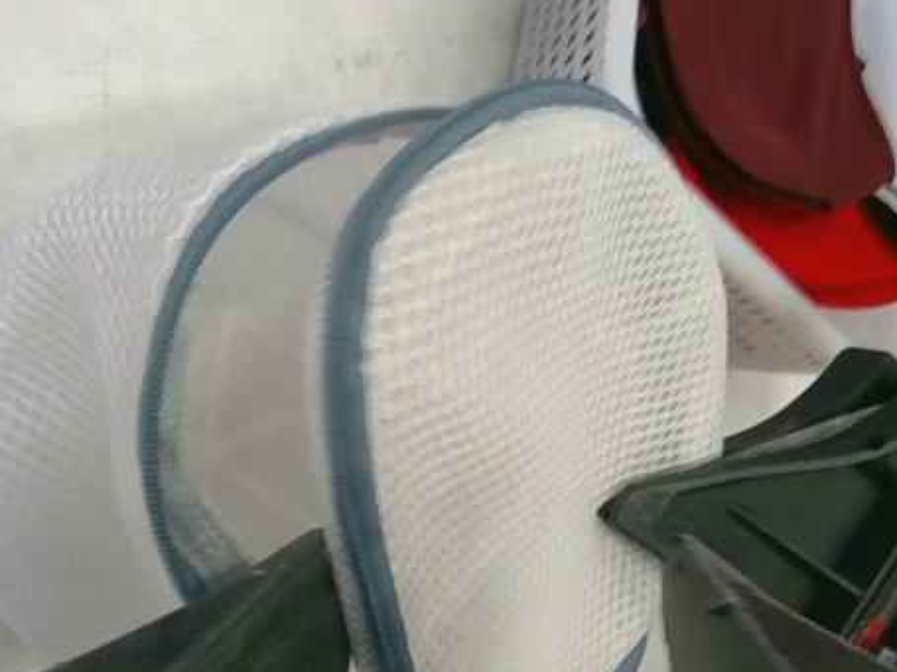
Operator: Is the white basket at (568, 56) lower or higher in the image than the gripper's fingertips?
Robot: Higher
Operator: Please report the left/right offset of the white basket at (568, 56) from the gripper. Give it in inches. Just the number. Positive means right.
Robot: 0.7
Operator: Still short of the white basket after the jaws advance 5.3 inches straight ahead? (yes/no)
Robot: Yes
